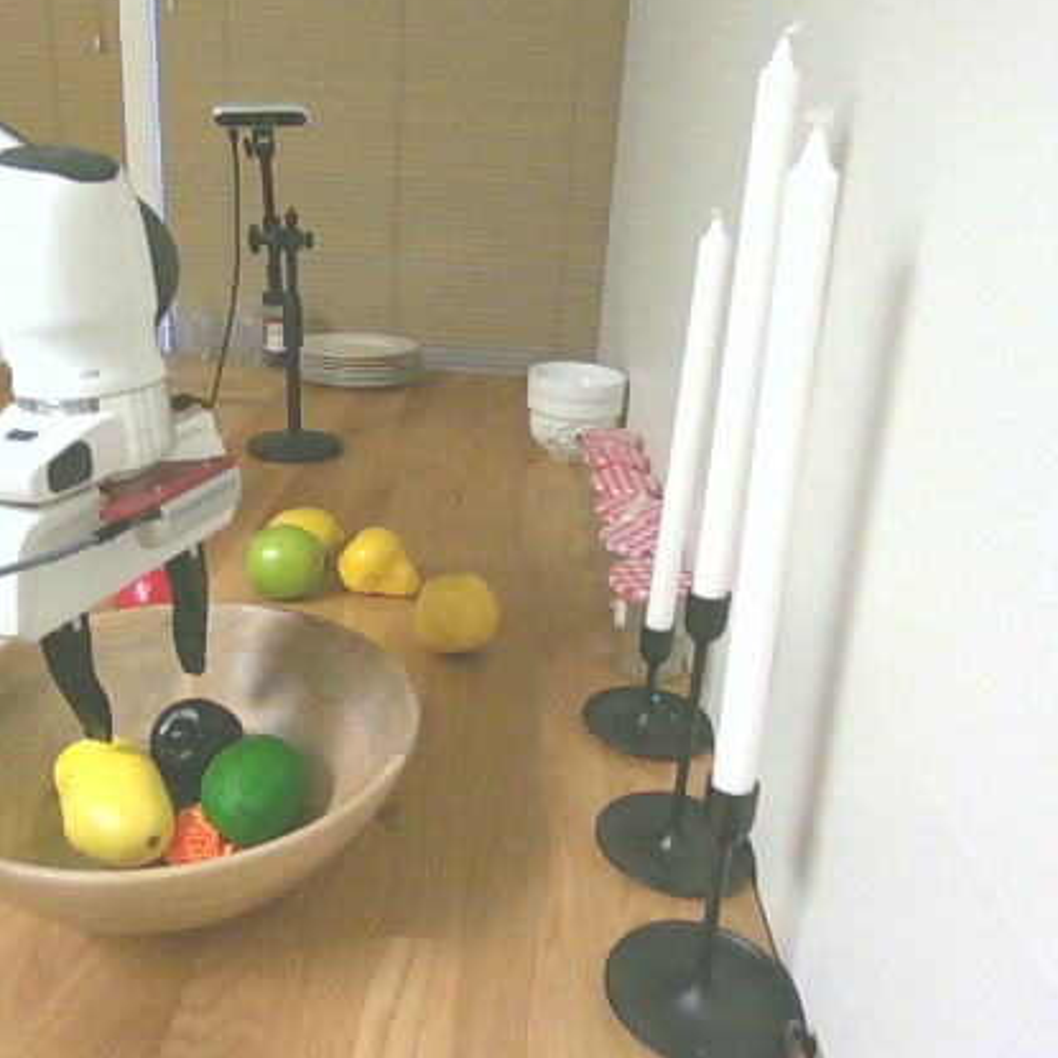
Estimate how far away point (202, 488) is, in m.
0.66
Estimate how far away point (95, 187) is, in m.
0.52
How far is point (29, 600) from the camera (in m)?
0.54
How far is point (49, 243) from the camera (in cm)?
51.6
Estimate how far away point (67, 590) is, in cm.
56.4
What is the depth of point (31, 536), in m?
0.53
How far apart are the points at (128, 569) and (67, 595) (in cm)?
4.8
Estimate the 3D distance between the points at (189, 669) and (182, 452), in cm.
15.9
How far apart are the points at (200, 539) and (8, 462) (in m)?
0.17
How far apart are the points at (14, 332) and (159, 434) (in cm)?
9.4
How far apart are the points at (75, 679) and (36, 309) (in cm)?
22.1
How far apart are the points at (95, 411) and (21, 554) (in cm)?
8.6
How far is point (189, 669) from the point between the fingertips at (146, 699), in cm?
4.0
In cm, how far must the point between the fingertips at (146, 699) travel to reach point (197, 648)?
4.7
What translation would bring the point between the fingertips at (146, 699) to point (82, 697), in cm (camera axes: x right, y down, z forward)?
-2.1, -1.4, -5.8
